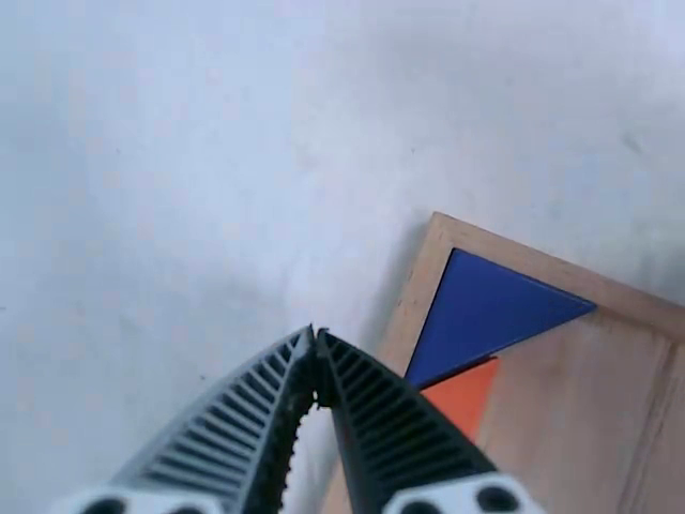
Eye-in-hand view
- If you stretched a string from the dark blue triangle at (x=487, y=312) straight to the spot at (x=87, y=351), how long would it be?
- 133 mm
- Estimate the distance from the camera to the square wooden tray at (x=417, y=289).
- 162 mm
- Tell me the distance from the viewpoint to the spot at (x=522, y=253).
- 162 mm
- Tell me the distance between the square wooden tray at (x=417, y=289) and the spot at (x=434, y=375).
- 28 mm
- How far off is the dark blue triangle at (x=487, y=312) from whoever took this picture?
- 159 mm
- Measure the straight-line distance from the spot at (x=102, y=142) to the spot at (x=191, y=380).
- 90 mm
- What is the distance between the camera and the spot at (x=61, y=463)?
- 154 mm
